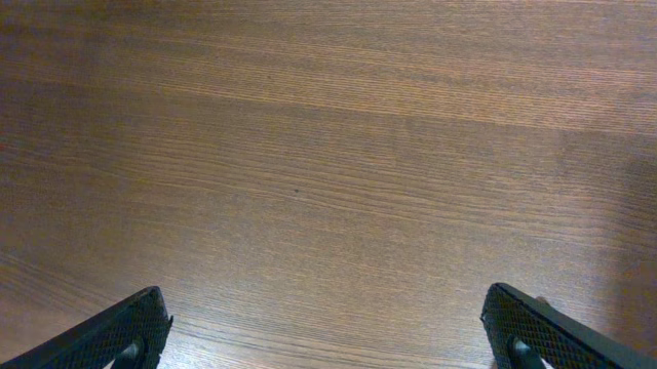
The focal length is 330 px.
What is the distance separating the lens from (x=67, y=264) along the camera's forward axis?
1.314 ft

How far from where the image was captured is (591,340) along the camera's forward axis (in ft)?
0.203

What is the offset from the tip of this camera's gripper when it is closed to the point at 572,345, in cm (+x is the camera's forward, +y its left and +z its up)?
(-3.2, -4.8, 0.3)

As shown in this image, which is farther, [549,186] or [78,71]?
[78,71]

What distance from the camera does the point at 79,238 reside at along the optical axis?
0.400m

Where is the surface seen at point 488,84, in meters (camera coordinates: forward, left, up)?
(0.331, -0.159, 0.101)

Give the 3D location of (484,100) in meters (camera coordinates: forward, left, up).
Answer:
(0.331, -0.154, 0.084)

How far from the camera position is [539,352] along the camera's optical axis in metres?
0.073

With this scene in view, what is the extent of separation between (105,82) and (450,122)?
1.339ft

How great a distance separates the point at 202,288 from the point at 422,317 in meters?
0.237

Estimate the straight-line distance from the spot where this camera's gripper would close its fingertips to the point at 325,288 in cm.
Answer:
26.2

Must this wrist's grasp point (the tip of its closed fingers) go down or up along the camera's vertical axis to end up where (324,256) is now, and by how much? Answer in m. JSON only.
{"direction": "down", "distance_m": 0.041}

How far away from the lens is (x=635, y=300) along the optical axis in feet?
0.978

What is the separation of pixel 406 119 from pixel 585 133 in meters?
0.168

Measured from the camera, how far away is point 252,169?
36.7cm

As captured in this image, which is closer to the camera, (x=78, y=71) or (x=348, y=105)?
(x=348, y=105)

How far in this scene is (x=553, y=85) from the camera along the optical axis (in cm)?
32.0

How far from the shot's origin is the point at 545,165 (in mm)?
317

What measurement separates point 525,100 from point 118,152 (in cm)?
45.3

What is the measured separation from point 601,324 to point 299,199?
30.7cm

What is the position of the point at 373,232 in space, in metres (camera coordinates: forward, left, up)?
(0.341, -0.045, -0.048)

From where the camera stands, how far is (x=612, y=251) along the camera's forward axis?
0.994ft

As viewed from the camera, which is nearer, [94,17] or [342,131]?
[342,131]

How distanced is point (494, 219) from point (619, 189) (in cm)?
11.3

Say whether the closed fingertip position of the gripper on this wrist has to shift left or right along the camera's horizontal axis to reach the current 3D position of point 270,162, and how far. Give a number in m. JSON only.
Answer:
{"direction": "left", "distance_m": 0.063}
